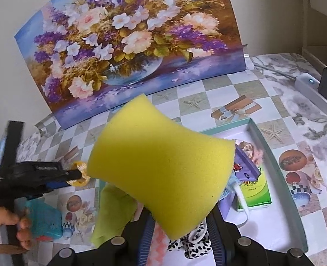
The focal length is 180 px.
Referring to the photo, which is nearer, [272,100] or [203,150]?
[203,150]

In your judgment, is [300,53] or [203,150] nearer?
[203,150]

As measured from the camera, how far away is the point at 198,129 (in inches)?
13.24

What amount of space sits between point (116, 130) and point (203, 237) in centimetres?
15.9

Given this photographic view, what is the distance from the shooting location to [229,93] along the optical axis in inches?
14.49

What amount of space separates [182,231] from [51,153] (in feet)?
1.847

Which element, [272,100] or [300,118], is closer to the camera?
[300,118]

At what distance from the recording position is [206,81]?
0.423 metres

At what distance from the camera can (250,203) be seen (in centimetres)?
19.9

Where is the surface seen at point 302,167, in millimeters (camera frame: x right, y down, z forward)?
(221, 47, 217)

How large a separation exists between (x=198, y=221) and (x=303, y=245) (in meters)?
0.182

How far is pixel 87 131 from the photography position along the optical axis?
1.570 feet

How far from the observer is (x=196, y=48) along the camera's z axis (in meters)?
0.391

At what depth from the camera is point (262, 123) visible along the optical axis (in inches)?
11.63

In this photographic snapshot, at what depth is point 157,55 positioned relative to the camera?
16.12 inches

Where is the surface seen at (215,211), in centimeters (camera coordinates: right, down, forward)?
(3.1, 4.6, 9.5)

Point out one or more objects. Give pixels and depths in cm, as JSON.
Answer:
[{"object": "green tissue packet", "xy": [254, 190], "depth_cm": 20.6}, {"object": "lime-green cloth", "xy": [114, 211], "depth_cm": 23.7}, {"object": "yellow sponge", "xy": [161, 165], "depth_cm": 10.6}, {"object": "purple packet", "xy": [245, 165], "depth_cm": 19.6}, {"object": "tray", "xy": [274, 166], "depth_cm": 22.0}, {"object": "leopard-print cloth", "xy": [191, 245], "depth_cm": 17.8}]

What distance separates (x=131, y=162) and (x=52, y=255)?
377 millimetres
